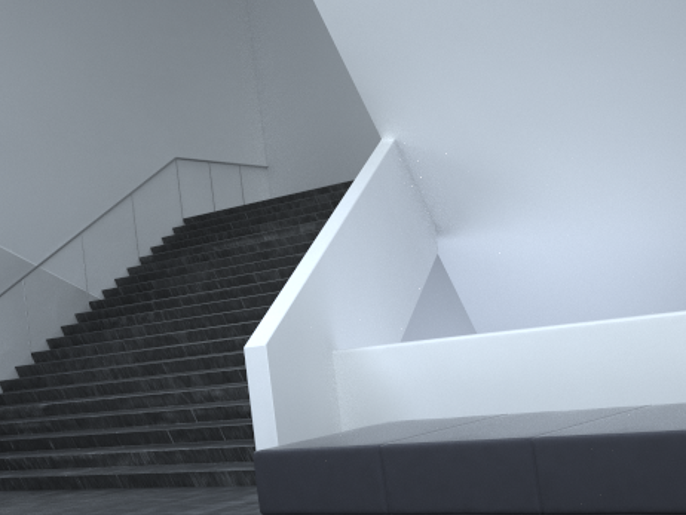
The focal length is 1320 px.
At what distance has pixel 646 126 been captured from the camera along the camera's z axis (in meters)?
14.6

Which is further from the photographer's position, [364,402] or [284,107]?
[284,107]

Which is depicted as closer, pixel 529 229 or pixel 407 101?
pixel 407 101

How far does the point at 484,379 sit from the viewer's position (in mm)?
12558

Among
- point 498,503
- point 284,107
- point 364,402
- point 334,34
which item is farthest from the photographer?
point 284,107

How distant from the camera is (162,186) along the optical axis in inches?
907

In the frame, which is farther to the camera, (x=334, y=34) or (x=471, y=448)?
(x=334, y=34)

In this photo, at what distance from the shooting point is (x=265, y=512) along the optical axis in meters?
9.15

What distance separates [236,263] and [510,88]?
5.89 meters

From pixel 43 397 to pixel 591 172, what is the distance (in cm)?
763

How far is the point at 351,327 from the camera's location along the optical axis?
14589 millimetres

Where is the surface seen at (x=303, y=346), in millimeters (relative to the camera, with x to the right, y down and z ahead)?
(-387, 868, 13027)

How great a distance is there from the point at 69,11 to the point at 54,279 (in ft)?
14.8

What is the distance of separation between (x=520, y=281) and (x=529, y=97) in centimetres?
470

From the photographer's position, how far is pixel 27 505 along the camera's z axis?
13.1 m

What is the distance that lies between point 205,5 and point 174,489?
564 inches

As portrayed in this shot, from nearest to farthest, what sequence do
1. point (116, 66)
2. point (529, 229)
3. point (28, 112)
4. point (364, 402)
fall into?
point (364, 402) → point (529, 229) → point (28, 112) → point (116, 66)

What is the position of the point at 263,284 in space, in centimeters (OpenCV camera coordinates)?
(-106, 35, 1757)

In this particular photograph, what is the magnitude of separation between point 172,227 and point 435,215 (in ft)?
19.8

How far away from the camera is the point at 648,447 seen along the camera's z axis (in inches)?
283

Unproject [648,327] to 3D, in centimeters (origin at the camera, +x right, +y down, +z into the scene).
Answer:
(261, 59, 1138)

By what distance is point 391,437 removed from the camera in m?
8.90

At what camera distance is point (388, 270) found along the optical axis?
1636 cm
